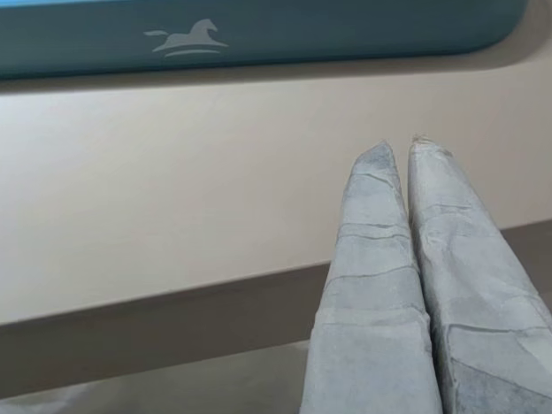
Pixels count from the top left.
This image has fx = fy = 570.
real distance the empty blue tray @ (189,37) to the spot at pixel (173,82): 2.8 cm
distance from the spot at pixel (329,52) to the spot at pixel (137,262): 14.7 cm
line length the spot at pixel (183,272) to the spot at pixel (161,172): 5.9 cm
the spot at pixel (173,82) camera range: 32.1 cm
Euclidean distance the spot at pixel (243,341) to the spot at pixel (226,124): 10.9 cm
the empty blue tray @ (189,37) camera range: 30.5 cm
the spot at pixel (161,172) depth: 28.0 cm
